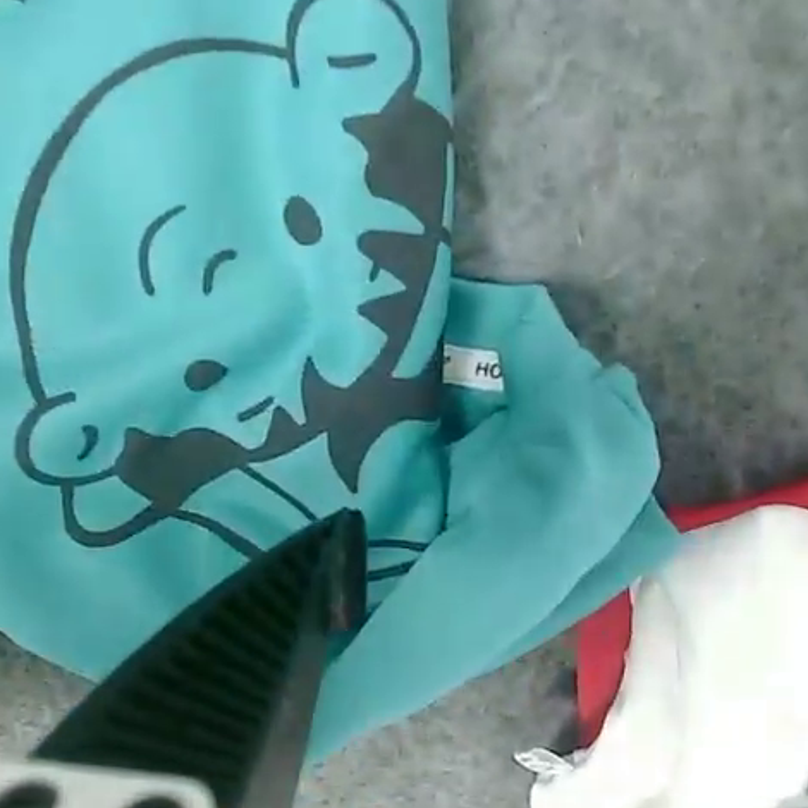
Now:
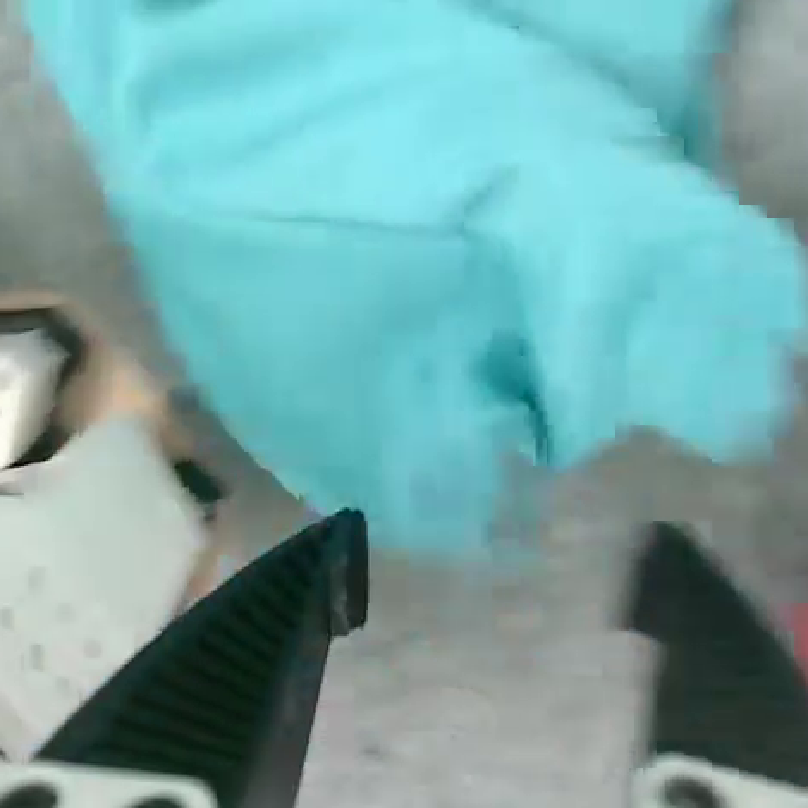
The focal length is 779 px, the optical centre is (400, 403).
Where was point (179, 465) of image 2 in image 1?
out of view
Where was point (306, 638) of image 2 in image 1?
on the gripper
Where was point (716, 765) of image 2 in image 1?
on the gripper
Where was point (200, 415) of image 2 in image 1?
out of view
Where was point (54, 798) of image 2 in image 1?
on the gripper
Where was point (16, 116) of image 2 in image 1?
out of view
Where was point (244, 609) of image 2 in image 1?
on the gripper
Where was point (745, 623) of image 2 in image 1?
on the gripper
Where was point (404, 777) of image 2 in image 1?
out of view
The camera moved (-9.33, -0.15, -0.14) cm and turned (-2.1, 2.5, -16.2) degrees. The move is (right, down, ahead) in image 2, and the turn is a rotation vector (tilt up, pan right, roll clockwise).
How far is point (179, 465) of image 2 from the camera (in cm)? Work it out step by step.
In image 1: out of view, so can't triangulate
Depth ≈ 20.5 cm
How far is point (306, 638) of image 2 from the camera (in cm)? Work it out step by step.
In image 1: it moves with the camera, so can't triangulate
Depth ≈ 10.8 cm
